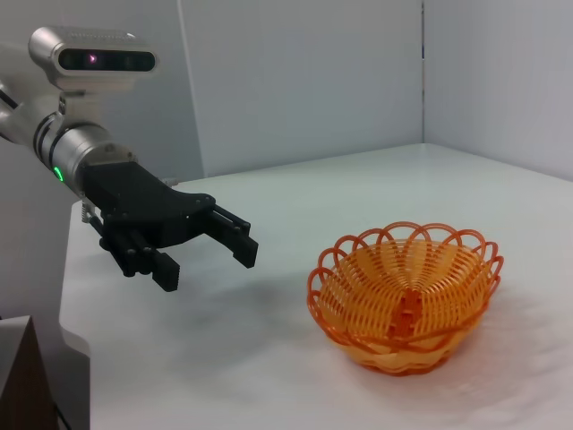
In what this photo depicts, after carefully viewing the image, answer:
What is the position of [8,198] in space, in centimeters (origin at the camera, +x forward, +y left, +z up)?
(115.0, 59.6, 3.7)

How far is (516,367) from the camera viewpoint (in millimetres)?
331

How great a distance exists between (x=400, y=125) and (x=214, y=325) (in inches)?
25.05

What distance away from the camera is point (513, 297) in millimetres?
412

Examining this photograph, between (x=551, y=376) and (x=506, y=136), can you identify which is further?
(x=506, y=136)

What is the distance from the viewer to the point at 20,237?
1183 millimetres

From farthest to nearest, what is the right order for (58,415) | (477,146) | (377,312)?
(58,415) > (477,146) > (377,312)

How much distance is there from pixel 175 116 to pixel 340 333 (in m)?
0.944

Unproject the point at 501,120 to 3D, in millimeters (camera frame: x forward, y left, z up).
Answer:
(777, -298, 136)

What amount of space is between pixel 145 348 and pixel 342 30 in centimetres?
64.2

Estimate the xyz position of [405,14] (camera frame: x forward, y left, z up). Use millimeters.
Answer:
(891, -184, 328)

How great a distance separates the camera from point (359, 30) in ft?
2.874

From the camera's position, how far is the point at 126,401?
13.27 inches

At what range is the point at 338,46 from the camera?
0.874m

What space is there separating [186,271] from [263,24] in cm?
47.0

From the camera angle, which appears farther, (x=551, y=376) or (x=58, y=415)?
(x=58, y=415)

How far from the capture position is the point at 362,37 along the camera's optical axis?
2.891 feet

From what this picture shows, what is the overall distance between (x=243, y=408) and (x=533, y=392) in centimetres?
16.5

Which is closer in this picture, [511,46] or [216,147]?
[511,46]

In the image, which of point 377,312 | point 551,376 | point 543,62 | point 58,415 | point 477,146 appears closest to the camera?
point 551,376

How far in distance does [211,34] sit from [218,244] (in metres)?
0.387

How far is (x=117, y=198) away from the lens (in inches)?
16.08

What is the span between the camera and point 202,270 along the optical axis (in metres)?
0.517
